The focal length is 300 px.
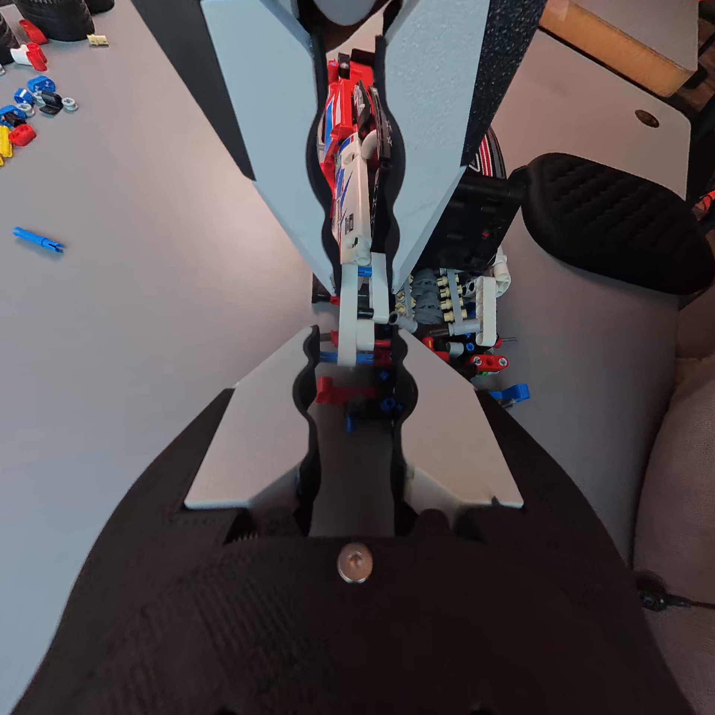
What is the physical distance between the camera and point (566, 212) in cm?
24.9

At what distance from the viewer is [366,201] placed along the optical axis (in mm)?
164

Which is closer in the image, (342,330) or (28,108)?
(342,330)

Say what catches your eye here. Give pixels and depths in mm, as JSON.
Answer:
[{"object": "lego model", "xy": [456, 309], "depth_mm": 163}, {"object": "grey table", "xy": [135, 309], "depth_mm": 164}]

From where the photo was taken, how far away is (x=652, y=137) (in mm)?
373

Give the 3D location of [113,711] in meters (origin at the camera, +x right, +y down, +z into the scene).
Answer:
(-0.030, 0.043, 0.036)

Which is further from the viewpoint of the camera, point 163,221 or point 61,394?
point 163,221

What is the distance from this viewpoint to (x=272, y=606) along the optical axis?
0.045 meters

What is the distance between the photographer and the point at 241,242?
194 millimetres

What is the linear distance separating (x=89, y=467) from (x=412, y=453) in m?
0.148

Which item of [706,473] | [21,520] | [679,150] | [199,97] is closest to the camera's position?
[199,97]

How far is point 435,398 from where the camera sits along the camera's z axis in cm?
9.1

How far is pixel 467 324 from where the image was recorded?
16.0cm

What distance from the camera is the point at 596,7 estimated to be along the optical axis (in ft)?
1.375

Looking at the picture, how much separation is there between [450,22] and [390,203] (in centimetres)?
4.7

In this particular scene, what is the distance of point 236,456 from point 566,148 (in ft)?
1.425

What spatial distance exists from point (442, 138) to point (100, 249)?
0.192 meters

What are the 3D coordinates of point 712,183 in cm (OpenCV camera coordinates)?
(116.9, -57.4, 98.8)
